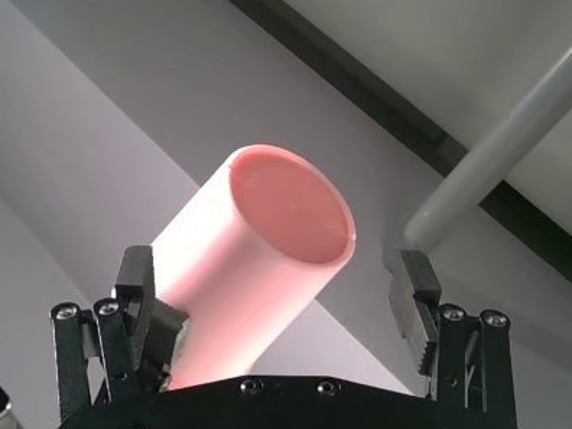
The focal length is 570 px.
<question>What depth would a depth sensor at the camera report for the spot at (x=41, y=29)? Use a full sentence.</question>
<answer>The distance between the lens and the spot at (x=41, y=29) is 833 millimetres.</answer>
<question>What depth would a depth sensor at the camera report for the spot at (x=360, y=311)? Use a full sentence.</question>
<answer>The distance between the lens and the spot at (x=360, y=311) is 705 millimetres.</answer>
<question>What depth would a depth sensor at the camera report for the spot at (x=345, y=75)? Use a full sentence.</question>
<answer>The distance between the lens and the spot at (x=345, y=75) is 1031 millimetres.</answer>
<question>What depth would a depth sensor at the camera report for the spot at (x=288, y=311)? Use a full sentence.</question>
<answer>The distance between the lens and the spot at (x=288, y=311) is 205 millimetres.</answer>
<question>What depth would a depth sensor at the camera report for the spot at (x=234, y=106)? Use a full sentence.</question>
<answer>The distance between the lens and the spot at (x=234, y=106) is 878 millimetres.</answer>
